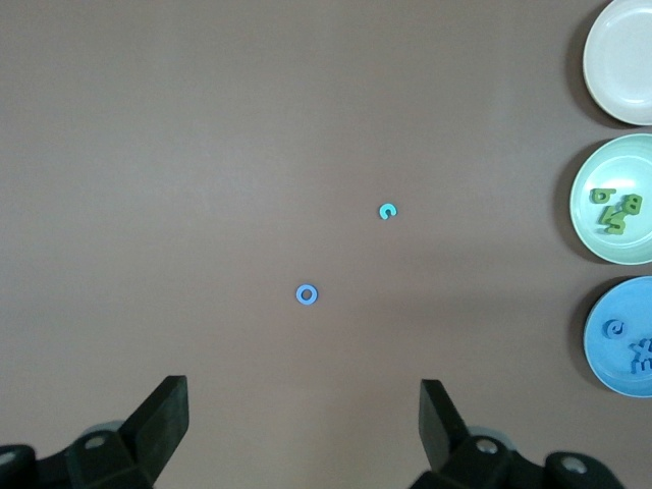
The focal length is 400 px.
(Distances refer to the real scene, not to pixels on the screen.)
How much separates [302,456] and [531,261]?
50.1cm

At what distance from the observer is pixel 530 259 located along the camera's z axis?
0.632 m

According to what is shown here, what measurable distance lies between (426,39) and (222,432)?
0.715m

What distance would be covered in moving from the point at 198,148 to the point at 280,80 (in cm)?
16.6

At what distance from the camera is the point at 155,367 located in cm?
65.4

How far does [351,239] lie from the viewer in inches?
24.86

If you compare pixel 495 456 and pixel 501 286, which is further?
pixel 501 286

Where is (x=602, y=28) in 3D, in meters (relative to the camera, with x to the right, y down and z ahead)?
(0.408, -0.330, 0.586)

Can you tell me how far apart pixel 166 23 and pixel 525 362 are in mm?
785

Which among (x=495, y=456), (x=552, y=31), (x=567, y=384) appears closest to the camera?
(x=495, y=456)

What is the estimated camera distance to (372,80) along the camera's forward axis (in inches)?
23.87

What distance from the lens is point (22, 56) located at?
1.989 feet

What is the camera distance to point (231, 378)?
65.5 cm

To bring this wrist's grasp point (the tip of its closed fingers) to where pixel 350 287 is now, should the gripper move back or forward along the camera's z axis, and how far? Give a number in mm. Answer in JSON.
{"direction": "forward", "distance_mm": 475}

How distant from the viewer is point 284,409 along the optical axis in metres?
0.660

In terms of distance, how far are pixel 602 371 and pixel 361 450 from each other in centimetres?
41.4

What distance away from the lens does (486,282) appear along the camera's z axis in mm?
637

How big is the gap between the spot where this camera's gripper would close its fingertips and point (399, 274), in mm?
489

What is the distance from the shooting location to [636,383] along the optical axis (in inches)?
25.06

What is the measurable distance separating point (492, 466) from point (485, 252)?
576 mm

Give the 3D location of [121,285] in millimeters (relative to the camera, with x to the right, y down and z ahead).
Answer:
(-339, 60, 641)

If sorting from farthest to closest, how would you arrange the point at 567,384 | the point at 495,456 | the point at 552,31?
the point at 567,384, the point at 552,31, the point at 495,456

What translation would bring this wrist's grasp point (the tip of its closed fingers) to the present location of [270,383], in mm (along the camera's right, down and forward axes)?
(-87, 162, 491)

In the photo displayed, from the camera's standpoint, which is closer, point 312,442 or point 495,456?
point 495,456

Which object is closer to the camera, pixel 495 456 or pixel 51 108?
pixel 495 456

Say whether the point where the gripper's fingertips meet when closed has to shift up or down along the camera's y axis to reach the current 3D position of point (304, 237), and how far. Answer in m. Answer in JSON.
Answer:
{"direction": "up", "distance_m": 0.080}

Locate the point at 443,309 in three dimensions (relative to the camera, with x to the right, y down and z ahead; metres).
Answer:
(0.186, 0.098, 0.642)
